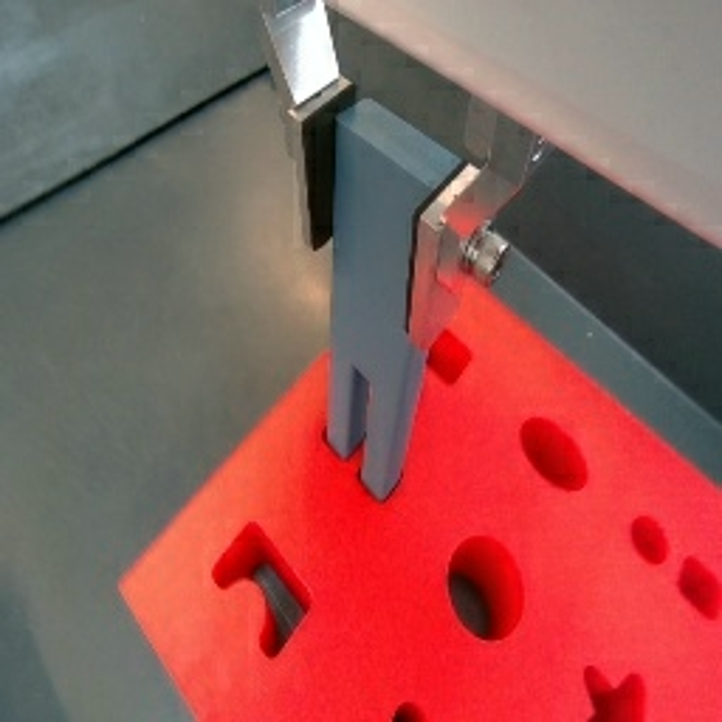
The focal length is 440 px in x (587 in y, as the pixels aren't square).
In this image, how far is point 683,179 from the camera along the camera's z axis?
0.06 metres

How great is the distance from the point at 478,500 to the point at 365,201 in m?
0.13

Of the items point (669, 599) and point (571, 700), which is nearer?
point (571, 700)

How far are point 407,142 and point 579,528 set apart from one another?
170mm

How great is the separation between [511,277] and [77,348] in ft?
1.05

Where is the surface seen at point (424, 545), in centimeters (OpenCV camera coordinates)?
(3.3, 6.5, 20.5)

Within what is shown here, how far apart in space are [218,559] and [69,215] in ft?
0.88

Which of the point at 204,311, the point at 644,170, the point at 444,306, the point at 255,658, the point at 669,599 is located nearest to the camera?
the point at 644,170

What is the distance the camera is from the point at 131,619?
228 millimetres

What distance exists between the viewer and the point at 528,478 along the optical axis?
223 millimetres

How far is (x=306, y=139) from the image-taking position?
0.416 feet

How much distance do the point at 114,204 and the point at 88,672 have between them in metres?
0.26

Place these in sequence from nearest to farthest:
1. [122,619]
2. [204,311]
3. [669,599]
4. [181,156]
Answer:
[669,599], [122,619], [204,311], [181,156]

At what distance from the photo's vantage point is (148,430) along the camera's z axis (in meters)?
0.27

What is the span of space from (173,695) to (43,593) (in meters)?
0.08

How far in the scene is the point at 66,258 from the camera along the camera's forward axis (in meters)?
0.33

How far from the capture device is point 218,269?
331 millimetres

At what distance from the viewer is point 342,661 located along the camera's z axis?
0.597ft

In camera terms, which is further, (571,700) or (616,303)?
(616,303)

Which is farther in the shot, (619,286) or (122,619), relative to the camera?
(619,286)

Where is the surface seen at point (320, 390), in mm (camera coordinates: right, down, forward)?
(-18, 12, 237)

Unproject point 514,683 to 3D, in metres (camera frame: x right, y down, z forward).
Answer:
(0.068, 0.102, 0.183)

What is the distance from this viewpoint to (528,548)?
208 mm
